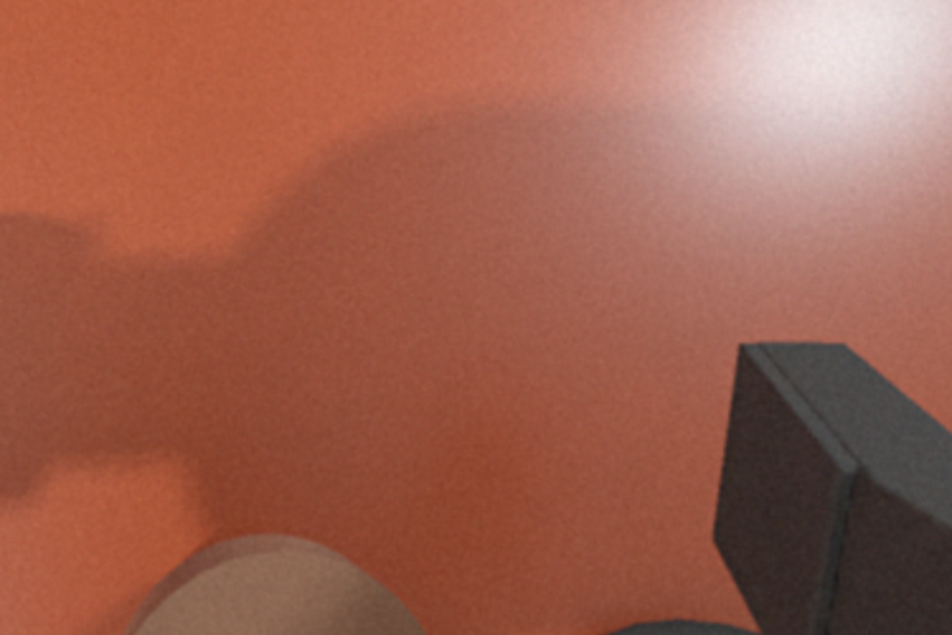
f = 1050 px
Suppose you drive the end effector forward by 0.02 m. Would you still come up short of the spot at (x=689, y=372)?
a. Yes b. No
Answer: a
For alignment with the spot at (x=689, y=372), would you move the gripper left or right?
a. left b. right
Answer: b
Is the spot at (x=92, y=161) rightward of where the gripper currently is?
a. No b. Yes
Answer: a
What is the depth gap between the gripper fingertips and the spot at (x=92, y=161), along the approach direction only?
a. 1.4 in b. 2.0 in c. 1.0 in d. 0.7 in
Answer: b
